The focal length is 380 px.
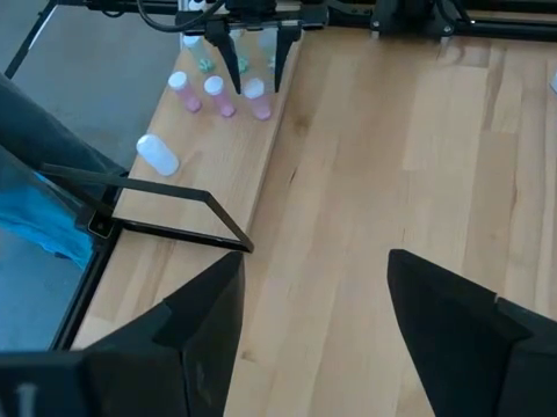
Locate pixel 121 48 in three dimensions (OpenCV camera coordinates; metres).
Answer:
(-0.839, -0.858, 1.998)

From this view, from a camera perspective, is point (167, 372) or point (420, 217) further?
point (420, 217)

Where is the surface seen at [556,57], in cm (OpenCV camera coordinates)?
(40.4, -22.0, 53.0)

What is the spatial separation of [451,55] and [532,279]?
350mm

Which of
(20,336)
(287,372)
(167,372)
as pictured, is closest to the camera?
(167,372)

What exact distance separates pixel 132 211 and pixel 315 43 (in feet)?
1.32

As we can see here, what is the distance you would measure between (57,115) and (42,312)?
999 millimetres

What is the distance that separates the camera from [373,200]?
506mm

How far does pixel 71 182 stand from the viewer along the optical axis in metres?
0.44

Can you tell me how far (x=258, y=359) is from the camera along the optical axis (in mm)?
458

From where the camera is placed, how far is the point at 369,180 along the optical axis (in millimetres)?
518

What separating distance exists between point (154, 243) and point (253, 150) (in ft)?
0.65

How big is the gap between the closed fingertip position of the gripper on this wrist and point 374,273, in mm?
381

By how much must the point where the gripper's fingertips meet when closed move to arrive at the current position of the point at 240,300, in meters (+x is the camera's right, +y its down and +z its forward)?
(-0.022, 0.005, -0.014)

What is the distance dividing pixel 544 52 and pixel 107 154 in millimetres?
1683

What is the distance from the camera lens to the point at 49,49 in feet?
6.98

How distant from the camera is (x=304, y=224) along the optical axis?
513 millimetres

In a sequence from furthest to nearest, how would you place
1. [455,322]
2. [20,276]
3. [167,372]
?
[20,276] > [455,322] > [167,372]

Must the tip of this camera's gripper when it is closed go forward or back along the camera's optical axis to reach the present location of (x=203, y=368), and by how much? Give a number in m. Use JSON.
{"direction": "back", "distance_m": 0.041}

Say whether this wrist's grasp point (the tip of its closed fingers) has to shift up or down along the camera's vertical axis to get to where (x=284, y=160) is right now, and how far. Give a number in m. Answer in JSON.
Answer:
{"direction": "up", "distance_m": 0.089}

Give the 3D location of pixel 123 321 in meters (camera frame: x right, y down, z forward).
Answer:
(-0.210, 0.154, 0.512)

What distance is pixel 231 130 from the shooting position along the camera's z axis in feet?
1.77

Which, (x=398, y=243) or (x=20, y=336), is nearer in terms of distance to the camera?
(x=398, y=243)

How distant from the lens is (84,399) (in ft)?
0.12

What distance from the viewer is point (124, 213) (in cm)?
52.2

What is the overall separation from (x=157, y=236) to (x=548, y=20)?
26.30 inches

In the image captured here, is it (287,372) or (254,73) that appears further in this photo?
(254,73)
